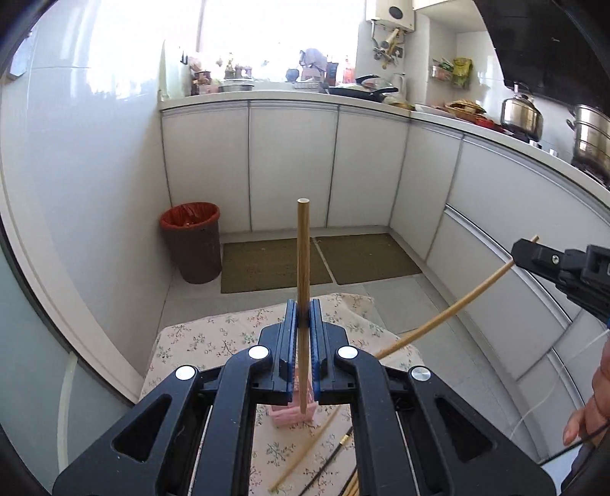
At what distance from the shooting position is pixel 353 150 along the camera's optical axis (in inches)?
41.37

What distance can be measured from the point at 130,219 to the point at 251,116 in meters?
0.633

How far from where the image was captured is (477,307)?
720 millimetres

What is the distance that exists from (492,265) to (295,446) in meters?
0.826

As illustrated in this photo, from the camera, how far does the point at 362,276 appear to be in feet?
3.585

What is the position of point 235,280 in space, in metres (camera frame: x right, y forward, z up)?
(-0.309, 1.007, -0.137)

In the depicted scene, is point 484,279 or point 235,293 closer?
point 484,279

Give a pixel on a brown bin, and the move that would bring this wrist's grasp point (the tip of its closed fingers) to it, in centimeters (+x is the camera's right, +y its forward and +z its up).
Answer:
[191, 243], offset (-44.0, 70.7, 6.0)

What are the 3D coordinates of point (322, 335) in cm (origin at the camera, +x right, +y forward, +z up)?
(0.7, 9.0, -3.4)

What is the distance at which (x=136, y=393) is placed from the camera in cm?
32.3

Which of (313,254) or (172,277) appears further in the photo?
(313,254)

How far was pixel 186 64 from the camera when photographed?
90.7 cm

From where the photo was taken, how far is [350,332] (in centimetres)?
51.3

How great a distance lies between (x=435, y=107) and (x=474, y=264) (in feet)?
3.421

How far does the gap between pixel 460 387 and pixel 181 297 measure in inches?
45.51

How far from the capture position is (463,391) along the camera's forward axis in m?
0.575

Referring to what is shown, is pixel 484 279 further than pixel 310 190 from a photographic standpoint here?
No

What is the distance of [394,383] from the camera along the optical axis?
0.069m
